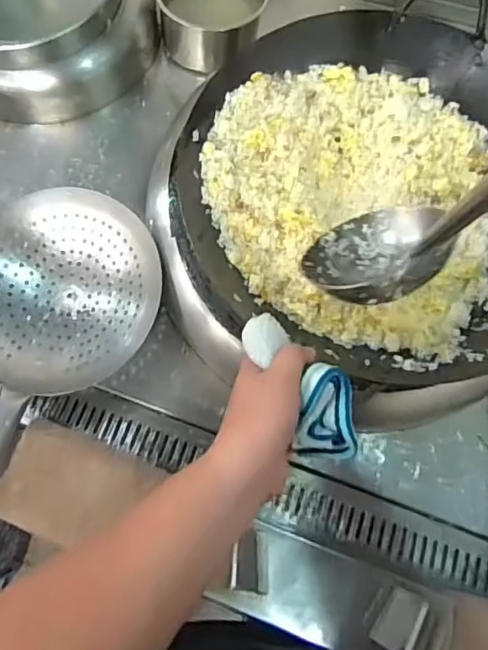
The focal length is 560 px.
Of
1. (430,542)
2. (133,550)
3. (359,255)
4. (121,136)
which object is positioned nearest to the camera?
(133,550)

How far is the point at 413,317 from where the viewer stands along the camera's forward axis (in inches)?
22.86

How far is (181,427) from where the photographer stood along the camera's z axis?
72.9 cm

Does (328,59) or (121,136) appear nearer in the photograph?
(328,59)

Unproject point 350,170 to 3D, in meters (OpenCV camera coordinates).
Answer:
(0.134, -0.201, 0.686)

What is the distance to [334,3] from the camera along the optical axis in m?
0.897

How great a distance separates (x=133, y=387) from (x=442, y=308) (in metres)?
0.382

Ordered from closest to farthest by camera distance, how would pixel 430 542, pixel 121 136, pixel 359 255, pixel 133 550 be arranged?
pixel 133 550
pixel 359 255
pixel 430 542
pixel 121 136

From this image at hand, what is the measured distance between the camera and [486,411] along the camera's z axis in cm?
73.8

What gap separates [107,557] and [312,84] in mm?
548

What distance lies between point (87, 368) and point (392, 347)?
0.352 metres

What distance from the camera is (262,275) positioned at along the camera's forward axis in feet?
1.958

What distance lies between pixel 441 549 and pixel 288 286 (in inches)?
13.91

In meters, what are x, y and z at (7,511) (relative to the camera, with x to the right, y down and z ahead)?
(-0.248, 0.183, 0.613)

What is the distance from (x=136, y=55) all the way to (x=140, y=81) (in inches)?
1.80

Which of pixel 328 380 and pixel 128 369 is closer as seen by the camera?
pixel 328 380

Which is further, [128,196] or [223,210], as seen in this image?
[128,196]

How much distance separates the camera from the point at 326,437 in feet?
1.590

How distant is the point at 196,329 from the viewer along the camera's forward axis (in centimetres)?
71.6

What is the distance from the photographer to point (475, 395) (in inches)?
28.74

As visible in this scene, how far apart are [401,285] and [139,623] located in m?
0.301

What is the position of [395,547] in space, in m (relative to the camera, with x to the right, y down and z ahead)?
(0.168, 0.237, 0.710)

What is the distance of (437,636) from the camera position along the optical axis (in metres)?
0.619
